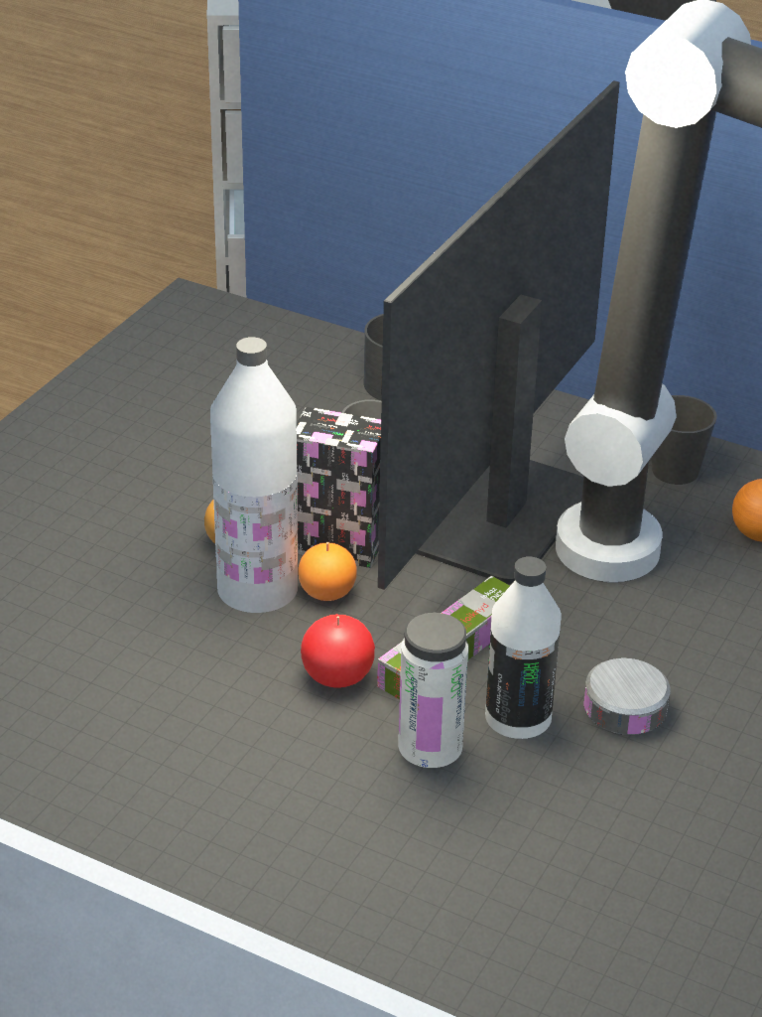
Depth to the bottle near (523,654), please.
1) 3.32 m
2) 1.91 m
2) 1.91 m
Okay, the jar near (433,689) versus the surface at (26,475): which one's closer to the camera?
1) the jar near (433,689)
2) the surface at (26,475)
1) the jar near (433,689)
How far is the surface at (438,494) away from the jar near (433,689)?
1) 0.28 m
2) 0.17 m
1) 0.28 m
Identify whichever of the can near (626,696) and the surface at (203,461) lies farther from the camera.
1) the surface at (203,461)
2) the can near (626,696)
1) the surface at (203,461)
So how far away from us is the monitor near (493,362) in this picture?
1) 3.58 m
2) 6.07 m
3) 2.11 m
4) 10.28 m
3) 2.11 m
What depth would a depth sensor at the camera report for the surface at (682,599)?
1) 2.16 m
2) 1.09 m
3) 4.26 m
4) 8.43 m
1) 2.16 m
